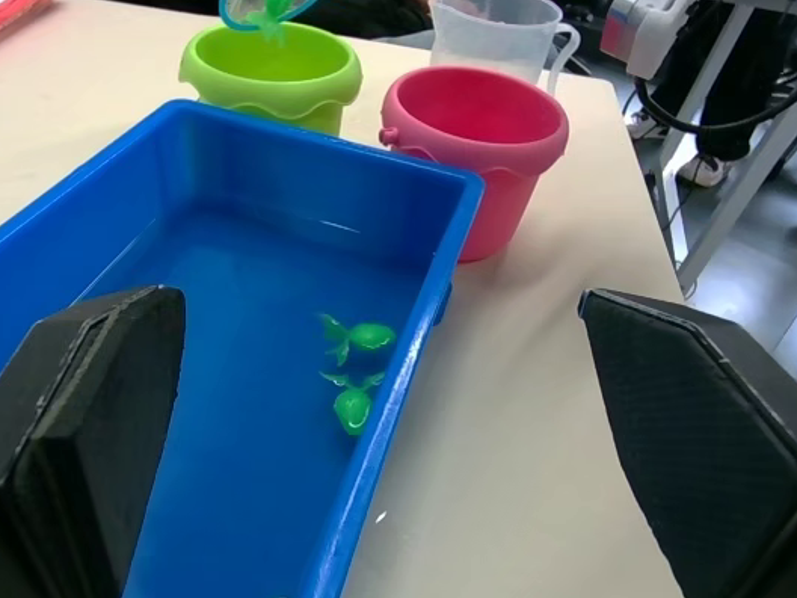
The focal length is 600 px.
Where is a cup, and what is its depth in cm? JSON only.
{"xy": [239, 59], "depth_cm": 38.9}
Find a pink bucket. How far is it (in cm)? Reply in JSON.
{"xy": [488, 123], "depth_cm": 37.6}
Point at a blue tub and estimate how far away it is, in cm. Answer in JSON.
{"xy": [280, 225], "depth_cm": 35.4}
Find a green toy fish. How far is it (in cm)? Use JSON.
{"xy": [353, 405], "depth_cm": 25.4}
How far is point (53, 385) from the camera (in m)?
0.060
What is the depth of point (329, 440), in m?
0.249
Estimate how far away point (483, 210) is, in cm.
32.8
